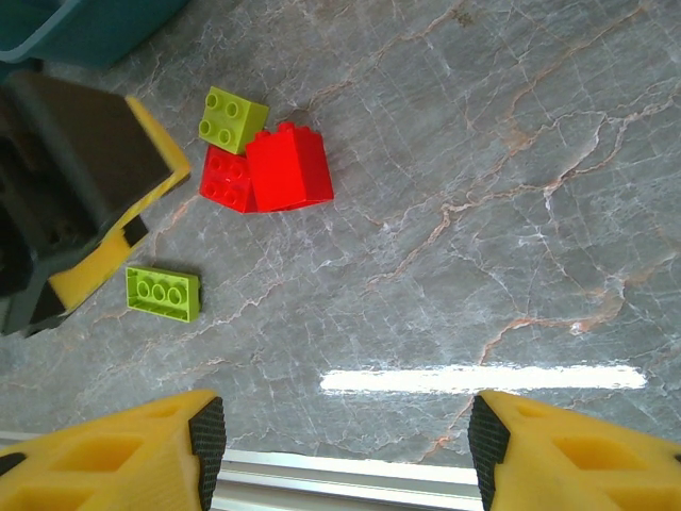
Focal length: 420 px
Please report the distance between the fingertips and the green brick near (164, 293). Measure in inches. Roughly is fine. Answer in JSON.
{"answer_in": 9}
